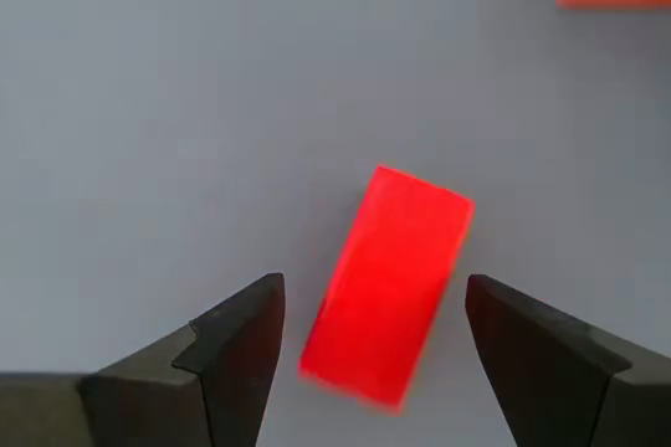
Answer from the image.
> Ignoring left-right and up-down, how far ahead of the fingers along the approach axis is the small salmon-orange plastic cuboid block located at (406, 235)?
0.7 cm
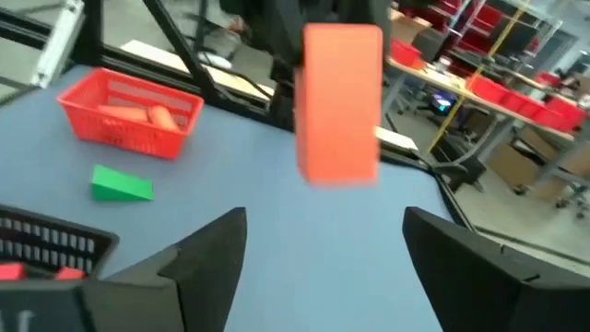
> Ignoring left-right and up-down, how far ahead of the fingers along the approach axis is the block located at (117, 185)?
20.1 cm
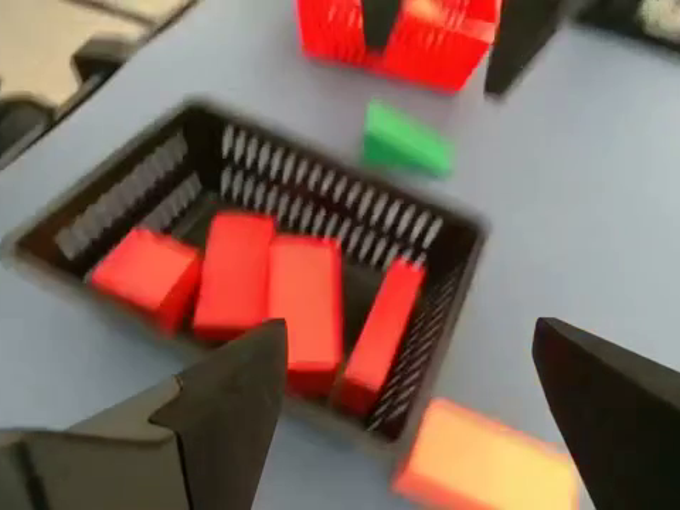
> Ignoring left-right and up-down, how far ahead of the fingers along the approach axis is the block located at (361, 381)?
4.8 cm
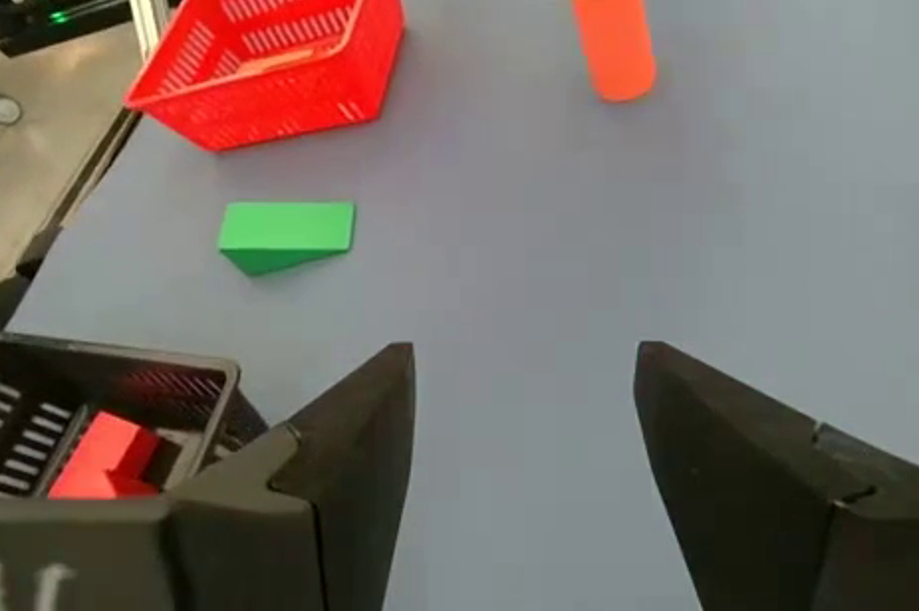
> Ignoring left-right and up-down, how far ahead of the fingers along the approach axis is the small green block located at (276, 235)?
19.9 cm
